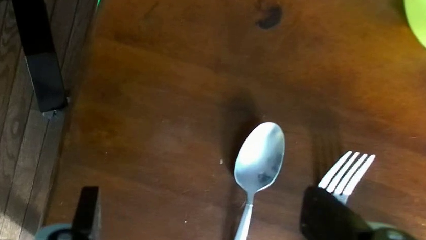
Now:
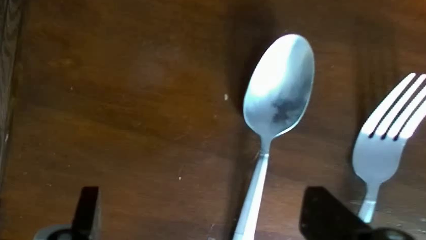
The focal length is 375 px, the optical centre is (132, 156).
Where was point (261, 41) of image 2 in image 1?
[247, 124]
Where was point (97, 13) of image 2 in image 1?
[129, 99]
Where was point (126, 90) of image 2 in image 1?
[147, 155]
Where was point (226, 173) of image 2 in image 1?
[220, 218]
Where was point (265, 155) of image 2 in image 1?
[250, 205]
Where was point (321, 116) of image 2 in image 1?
[289, 177]
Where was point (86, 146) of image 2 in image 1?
[114, 196]
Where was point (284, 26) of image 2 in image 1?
[262, 113]
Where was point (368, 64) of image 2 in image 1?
[321, 141]
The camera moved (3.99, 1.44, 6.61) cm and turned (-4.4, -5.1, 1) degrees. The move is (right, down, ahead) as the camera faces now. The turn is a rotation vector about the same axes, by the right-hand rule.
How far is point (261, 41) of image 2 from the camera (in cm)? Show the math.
Match in image 1: (247, 124)
Lens distortion: small
Without the rotation = (247, 124) rotated by (4.4, 5.1, -1) degrees = (285, 91)
Parallax in y = 91 − 41 = 50 px
Pixels from centre = 91 − 156 = -65 px
Depth = (focal length × move down − pixels from centre × move ahead) ÷ parallax = (375 × 1.44 − (-65) × 6.61) ÷ 50 = (540 − (-429.65)) ÷ 50 = 969.65 ÷ 50 = 19.4 cm
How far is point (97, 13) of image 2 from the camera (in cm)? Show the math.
Match in image 1: (129, 99)
Lens distortion: small
Without the rotation = (129, 99) rotated by (4.4, 5.1, -1) degrees = (161, 69)
Parallax in x = 161 − 97 = 64 px
Pixels from centre = 161 − 132 = 29 px
Depth = (focal length × move right − pixels from centre × move ahead) ÷ parallax = (375 × 3.99 − 29 × 6.61) ÷ 64 = (1496.25 − 191.69) ÷ 64 = 1304.56 ÷ 64 = 20.4 cm
